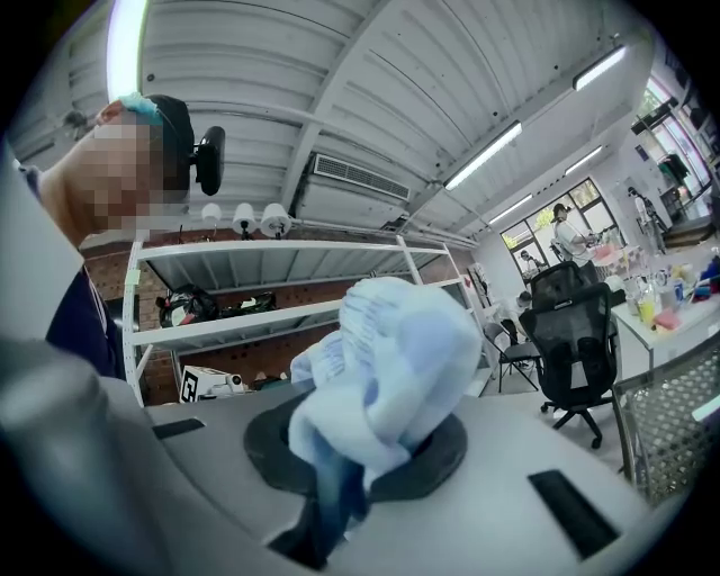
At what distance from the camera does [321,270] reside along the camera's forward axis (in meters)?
1.47

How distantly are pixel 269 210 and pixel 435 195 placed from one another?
2.19 m

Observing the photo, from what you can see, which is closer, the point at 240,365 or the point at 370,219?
the point at 240,365

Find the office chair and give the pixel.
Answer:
[574, 327]

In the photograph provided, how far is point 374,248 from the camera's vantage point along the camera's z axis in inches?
52.47

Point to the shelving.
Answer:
[281,253]

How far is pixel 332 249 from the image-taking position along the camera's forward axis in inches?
44.07

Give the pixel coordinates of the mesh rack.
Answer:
[675,428]

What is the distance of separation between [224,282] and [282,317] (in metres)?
0.73

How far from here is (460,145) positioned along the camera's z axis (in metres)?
1.56

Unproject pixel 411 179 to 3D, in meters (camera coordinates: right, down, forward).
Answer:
(0.665, -1.472, 2.007)

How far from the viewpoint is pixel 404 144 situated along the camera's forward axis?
1471 mm

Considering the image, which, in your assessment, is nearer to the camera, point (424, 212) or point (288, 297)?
point (288, 297)

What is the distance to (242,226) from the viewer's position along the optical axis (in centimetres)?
92.2

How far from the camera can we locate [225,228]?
1.38m

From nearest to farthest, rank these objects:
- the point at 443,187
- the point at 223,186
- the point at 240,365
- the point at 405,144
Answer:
the point at 240,365, the point at 223,186, the point at 405,144, the point at 443,187

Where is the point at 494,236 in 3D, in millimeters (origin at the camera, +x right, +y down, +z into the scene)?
(3988, -1566, 4231)

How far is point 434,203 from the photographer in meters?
2.69

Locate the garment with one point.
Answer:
(389, 361)

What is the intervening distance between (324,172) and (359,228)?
0.88m

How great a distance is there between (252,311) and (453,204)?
11.811ft
